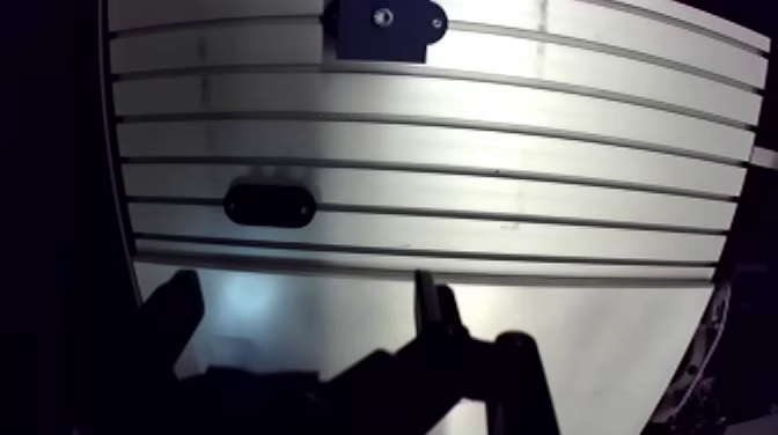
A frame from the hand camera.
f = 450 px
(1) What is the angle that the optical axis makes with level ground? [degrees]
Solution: 68
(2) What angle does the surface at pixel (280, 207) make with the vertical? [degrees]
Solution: 75
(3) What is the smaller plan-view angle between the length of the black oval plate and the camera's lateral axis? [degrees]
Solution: 5
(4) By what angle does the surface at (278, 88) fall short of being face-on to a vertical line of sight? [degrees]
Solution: 0
